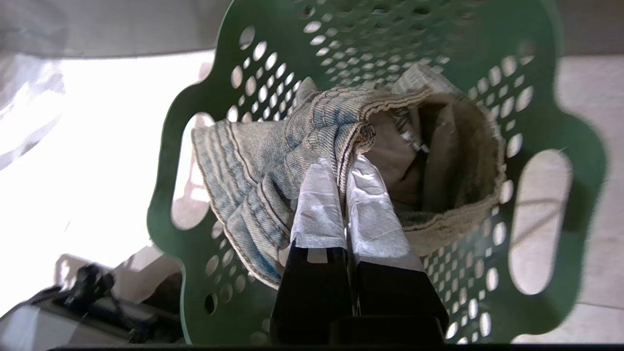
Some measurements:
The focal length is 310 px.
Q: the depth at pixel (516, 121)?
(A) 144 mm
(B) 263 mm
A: (B) 263 mm
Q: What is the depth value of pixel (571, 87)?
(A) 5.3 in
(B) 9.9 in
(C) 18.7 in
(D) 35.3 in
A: (C) 18.7 in
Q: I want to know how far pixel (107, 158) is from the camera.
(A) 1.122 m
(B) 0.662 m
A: (B) 0.662 m
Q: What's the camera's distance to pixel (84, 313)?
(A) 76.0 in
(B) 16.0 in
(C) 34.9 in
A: (B) 16.0 in
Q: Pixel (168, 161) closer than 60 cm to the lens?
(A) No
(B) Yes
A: (B) Yes
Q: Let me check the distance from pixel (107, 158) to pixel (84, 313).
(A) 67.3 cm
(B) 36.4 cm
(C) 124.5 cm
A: (B) 36.4 cm
